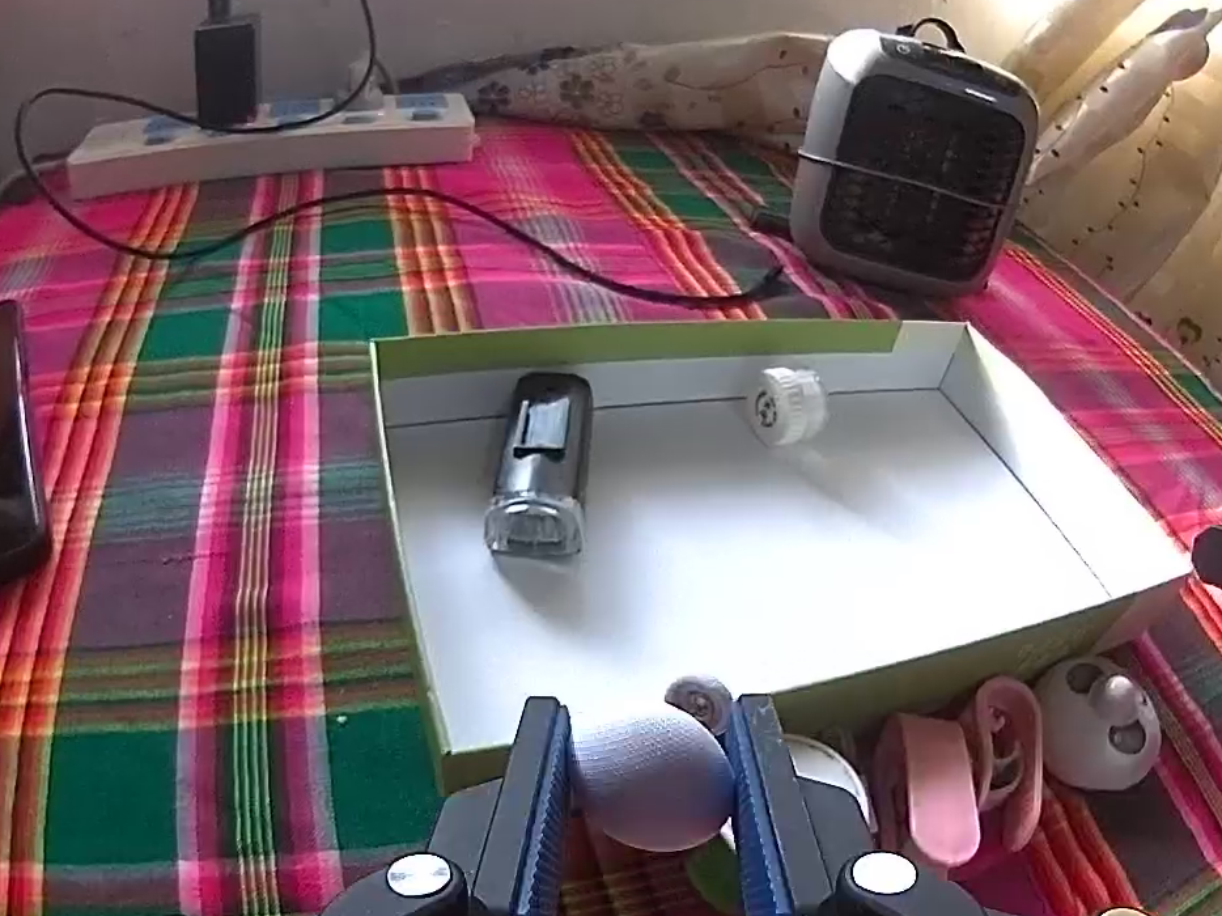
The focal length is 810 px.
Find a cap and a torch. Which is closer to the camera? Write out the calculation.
Cap: pixel (783, 406), depth ≈ 26.9 cm
Torch: pixel (535, 462), depth ≈ 22.5 cm
Depths: 22.5 < 26.9
Closer to the camera: torch
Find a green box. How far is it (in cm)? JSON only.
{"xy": [921, 338], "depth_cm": 31.4}
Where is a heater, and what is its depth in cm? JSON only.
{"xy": [913, 161], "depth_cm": 35.8}
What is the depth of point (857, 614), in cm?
23.4
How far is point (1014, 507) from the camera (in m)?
0.286
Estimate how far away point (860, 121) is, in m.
0.349
